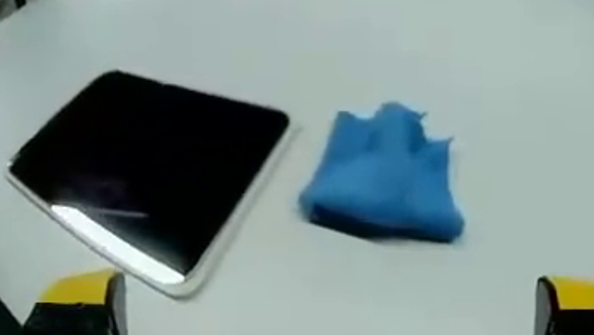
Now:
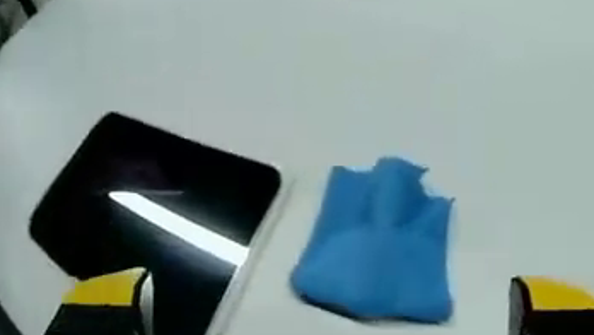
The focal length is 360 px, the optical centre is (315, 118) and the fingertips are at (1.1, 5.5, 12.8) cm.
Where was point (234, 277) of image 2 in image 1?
[240, 200]
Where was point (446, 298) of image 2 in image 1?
[457, 214]
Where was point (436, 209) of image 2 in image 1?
[435, 148]
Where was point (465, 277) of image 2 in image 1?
[470, 209]
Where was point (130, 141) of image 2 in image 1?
[132, 92]
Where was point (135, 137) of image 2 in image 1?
[138, 90]
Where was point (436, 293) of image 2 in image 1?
[447, 207]
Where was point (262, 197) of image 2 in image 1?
[270, 134]
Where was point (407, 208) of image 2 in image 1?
[412, 140]
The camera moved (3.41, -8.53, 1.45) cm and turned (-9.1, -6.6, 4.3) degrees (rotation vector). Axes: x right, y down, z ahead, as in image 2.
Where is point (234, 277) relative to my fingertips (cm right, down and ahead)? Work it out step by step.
In image 1: (240, 200)
Lens distortion: too large to triangulate
Depth ≈ 21.4 cm
Right of the camera ≈ -5.2 cm
Down from the camera ≈ 10.4 cm
Offset = (right, down, depth) − fingertips = (-5.2, 10.4, 21.4) − (1.1, 5.5, 12.8) = (-6.3, 4.9, 8.6) cm
Would closing now pinch that exact spot? no
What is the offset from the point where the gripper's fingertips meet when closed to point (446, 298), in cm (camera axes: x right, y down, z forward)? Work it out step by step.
In image 1: (457, 214)
Lens distortion: too large to triangulate
Depth ≈ 17.8 cm
Right of the camera ≈ 7.5 cm
Down from the camera ≈ 10.3 cm
Offset = (right, down, depth) − fingertips = (7.5, 10.3, 17.8) − (1.1, 5.5, 12.8) = (6.4, 4.8, 5.0) cm
Would closing now pinch that exact spot? no
